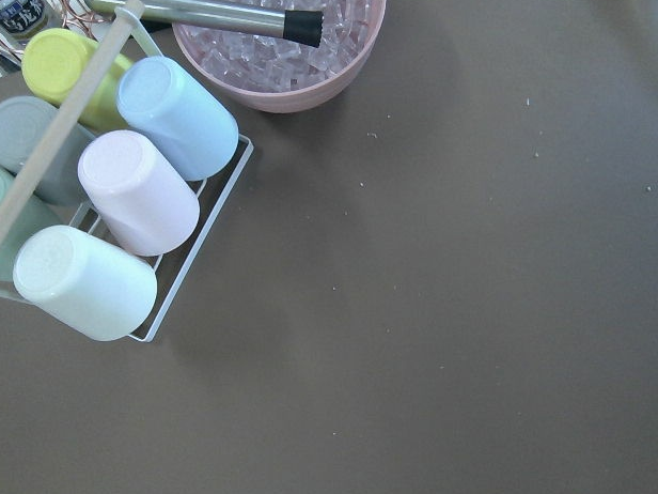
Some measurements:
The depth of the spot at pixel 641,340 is 460 mm.
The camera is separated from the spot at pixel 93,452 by 465 mm.
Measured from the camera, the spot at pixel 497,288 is 480 mm away.
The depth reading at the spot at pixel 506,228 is 493 mm.
